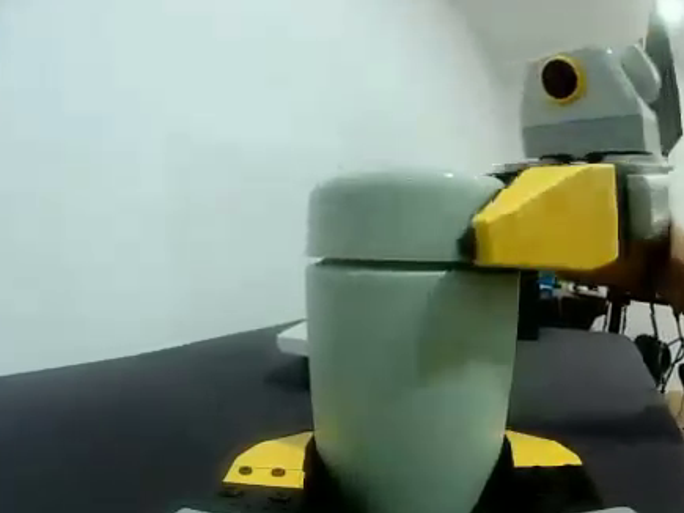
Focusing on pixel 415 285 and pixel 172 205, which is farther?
pixel 172 205

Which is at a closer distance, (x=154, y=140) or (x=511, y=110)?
(x=154, y=140)

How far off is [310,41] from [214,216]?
0.532 metres

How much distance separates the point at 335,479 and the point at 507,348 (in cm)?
6.3

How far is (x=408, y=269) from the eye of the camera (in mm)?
70

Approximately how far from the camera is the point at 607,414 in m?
0.212

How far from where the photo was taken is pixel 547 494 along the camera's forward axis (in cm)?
5.4

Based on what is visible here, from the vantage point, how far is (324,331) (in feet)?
0.268

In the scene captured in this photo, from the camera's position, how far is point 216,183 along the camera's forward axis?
0.585m

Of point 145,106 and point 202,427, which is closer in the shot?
point 202,427

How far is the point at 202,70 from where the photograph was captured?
528mm

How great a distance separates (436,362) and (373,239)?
31 mm

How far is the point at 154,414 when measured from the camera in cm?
25.9

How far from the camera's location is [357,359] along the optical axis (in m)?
0.075

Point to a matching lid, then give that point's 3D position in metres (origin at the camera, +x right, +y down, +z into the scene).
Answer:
(400, 214), at (0.012, -0.009, 0.069)

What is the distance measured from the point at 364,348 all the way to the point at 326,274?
0.064ft

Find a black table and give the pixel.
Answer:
(76, 430)

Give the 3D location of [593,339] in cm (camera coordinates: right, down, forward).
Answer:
(46.1, 14.6, 47.0)

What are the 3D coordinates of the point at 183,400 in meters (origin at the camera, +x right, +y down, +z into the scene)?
(-0.174, 0.143, 0.298)
